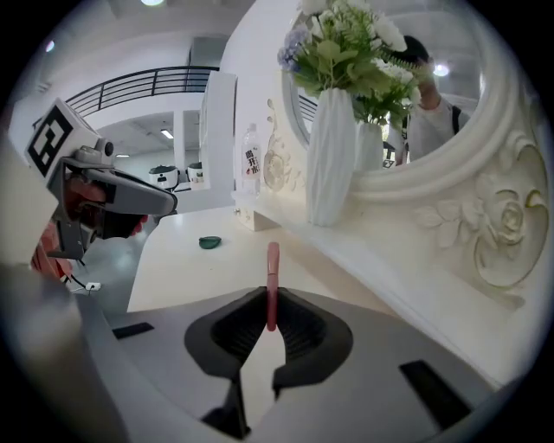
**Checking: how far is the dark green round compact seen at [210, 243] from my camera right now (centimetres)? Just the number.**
29.5

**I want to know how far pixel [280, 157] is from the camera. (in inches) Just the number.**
14.7

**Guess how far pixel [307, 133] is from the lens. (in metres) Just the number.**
0.299

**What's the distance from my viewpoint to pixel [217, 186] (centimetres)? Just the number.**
117.8

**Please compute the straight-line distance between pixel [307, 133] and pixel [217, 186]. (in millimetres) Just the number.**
1092

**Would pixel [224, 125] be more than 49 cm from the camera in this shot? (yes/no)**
Yes.

